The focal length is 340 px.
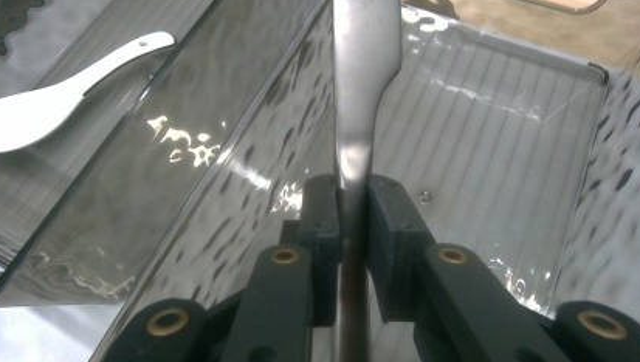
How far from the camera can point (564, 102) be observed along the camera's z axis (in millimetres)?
201

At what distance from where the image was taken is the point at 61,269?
13.0cm

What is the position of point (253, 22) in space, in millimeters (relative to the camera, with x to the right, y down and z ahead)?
(-35, -85, 178)

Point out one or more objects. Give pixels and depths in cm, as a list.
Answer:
- table knife (364, 79): 8.9 cm

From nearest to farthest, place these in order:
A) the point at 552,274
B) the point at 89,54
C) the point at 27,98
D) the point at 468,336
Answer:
the point at 468,336
the point at 552,274
the point at 27,98
the point at 89,54

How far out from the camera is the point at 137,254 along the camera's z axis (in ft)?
0.56

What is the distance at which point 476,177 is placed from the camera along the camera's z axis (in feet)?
0.62

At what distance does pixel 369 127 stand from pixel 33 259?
0.12m

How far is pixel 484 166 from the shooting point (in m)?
0.19

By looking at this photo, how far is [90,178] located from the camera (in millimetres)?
125

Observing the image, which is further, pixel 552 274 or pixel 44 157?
pixel 44 157

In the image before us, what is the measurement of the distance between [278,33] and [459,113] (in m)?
0.12

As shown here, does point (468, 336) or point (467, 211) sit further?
point (467, 211)

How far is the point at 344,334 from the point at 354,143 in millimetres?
51

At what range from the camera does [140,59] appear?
224 mm

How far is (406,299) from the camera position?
0.231 feet

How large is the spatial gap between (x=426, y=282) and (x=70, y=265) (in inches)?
5.50

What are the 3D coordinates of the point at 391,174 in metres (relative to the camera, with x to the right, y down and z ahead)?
(0.041, -0.004, 0.194)
